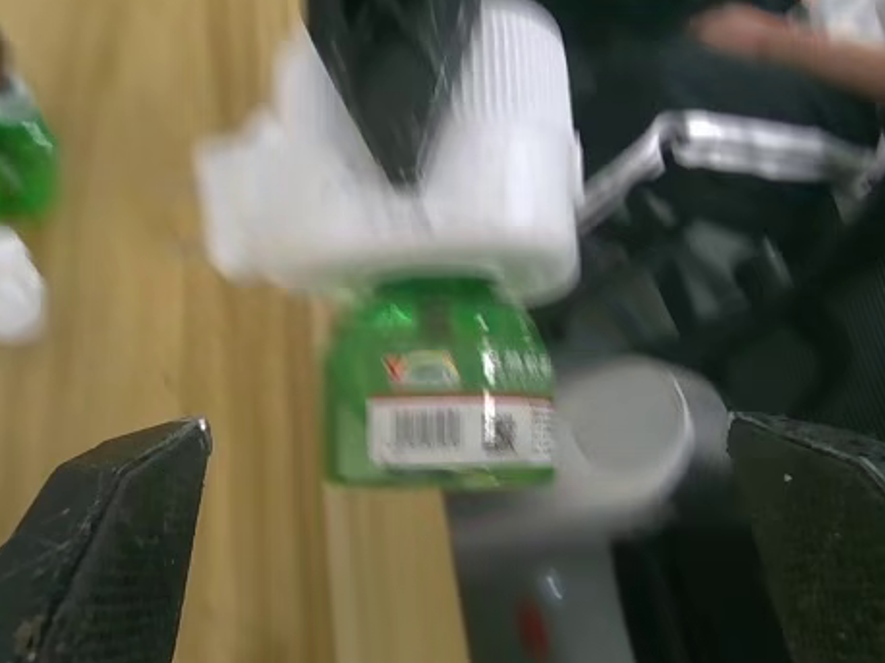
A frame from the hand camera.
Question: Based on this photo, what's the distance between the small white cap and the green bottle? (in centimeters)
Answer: 22.0 cm.

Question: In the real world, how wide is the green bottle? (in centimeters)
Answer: 4.0 cm.

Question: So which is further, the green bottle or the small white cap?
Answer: The small white cap.

